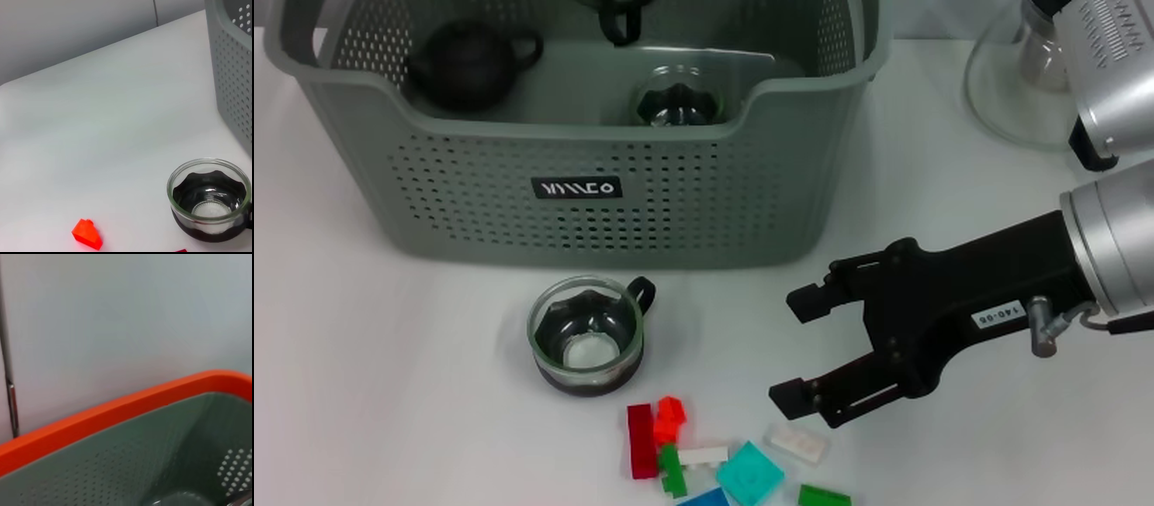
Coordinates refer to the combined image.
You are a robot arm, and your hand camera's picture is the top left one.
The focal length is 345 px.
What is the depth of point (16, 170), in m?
0.489
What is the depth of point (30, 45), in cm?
71.2
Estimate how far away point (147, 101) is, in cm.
52.4
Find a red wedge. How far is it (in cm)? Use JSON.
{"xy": [87, 234], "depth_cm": 35.8}
